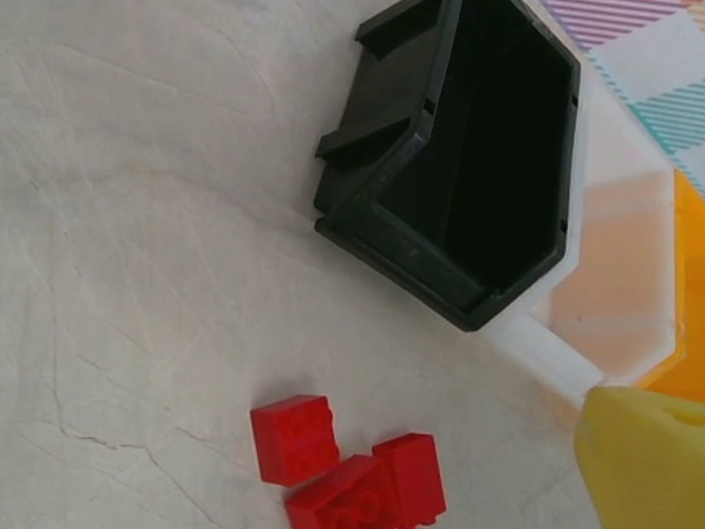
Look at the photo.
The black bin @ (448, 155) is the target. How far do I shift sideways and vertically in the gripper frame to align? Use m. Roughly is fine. It's 0.12 metres to the right and 0.09 metres down in the gripper's frame.
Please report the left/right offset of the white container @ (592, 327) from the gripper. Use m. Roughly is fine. Close to 0.21 metres to the right.
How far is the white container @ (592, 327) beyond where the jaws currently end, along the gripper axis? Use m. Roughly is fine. 0.25 metres along the approach axis.
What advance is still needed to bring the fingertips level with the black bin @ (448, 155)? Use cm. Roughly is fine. Looks like 31 centimetres.
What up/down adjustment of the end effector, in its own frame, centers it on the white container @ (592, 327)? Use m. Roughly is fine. It's 0.18 metres down.
